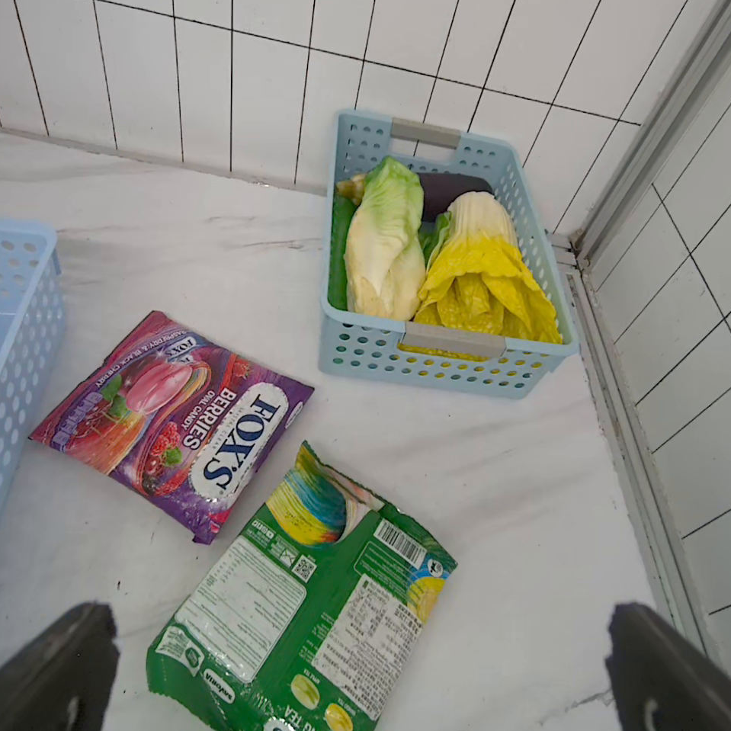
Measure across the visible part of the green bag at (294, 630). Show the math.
True span ~ 12.9 cm
Endpoints: (208, 571), (389, 696)
Apparent span = sqrt((389 - 208)**2 + (696 - 571)**2) = 220 px
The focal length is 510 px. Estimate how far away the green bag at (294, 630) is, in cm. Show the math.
Depth = focal length * true span / apparent span = 510 * 12.9 / 220 = 29.9 cm
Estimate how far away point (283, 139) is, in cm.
59.5
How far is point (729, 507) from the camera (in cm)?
42.6
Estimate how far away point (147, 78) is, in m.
0.56
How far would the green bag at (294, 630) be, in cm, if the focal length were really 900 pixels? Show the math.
Depth = focal length * true span / apparent span = 900 * 12.9 / 220 = 52.8 cm
